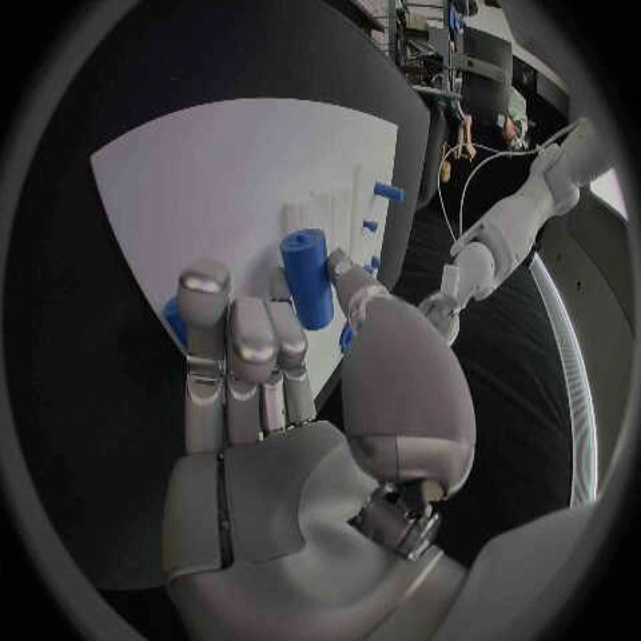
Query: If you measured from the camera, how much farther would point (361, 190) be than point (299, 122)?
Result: About 9.7 cm
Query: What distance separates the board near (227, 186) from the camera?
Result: About 9.1 cm
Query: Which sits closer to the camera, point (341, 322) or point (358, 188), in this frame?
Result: Point (358, 188)
